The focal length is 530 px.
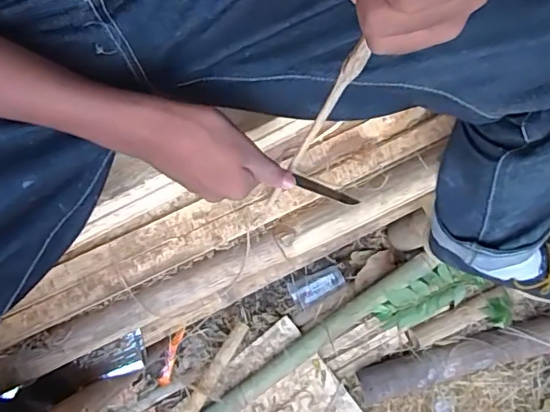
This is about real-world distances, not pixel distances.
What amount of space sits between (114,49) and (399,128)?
13.78 inches

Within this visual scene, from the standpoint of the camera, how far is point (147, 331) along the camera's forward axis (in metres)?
0.820

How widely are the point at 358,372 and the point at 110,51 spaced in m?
1.028

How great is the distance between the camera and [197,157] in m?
0.400

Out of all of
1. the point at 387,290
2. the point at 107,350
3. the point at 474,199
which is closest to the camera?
the point at 474,199

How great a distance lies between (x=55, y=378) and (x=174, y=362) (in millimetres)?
551

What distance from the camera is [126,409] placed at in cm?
124.5

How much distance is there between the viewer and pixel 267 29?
40.1cm

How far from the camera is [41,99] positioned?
0.347m

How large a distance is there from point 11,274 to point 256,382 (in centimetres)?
90.1

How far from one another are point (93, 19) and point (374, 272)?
39.93 inches

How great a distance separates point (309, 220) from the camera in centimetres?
59.7

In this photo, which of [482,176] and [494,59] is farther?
[482,176]

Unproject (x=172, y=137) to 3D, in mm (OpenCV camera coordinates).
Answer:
(-75, -50, 386)

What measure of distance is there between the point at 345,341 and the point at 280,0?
986 mm

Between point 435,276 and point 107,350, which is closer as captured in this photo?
point 107,350

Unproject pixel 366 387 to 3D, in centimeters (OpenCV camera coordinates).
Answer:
(20.7, 41.2, 119.0)

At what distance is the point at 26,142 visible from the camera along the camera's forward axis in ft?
1.251

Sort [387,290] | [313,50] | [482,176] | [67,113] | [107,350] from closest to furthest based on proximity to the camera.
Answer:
1. [67,113]
2. [313,50]
3. [482,176]
4. [107,350]
5. [387,290]

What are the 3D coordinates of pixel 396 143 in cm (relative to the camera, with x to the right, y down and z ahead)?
(14.3, -7.4, 61.6)

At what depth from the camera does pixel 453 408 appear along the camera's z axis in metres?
1.233

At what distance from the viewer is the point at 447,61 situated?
14.71 inches

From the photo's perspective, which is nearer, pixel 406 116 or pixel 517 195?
pixel 517 195
